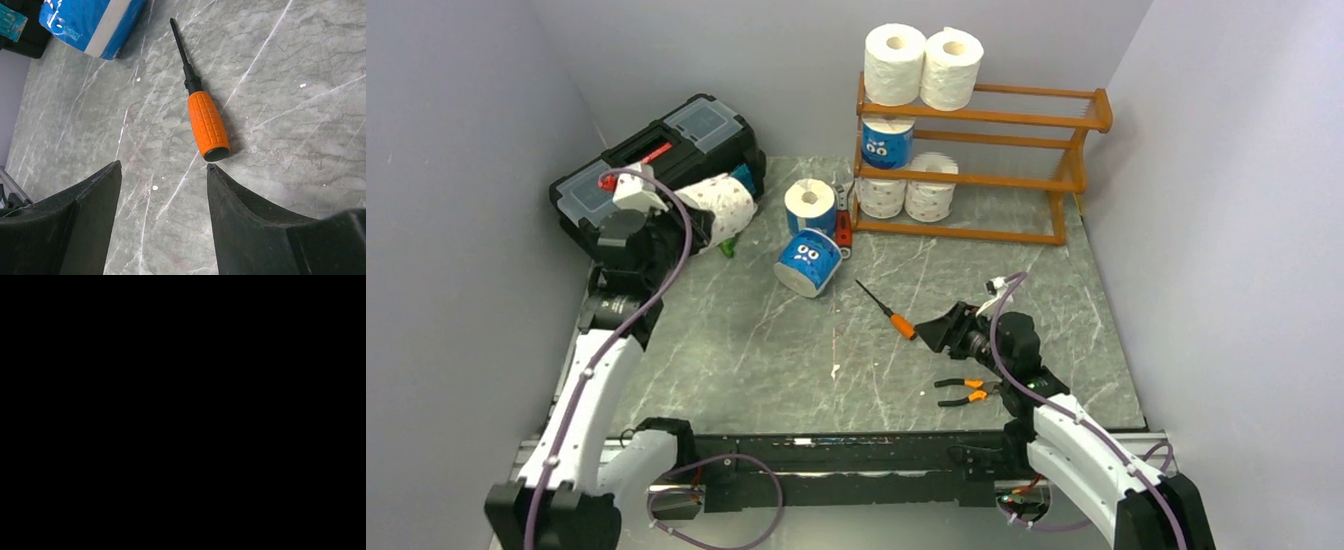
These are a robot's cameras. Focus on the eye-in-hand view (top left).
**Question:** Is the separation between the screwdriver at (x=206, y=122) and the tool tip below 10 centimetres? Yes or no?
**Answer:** yes

